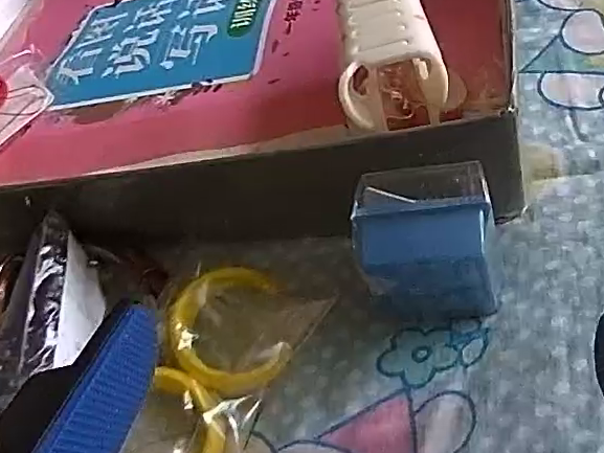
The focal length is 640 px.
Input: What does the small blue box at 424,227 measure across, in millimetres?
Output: 32 millimetres, roughly.
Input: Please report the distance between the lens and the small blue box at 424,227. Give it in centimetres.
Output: About 14.5 centimetres.
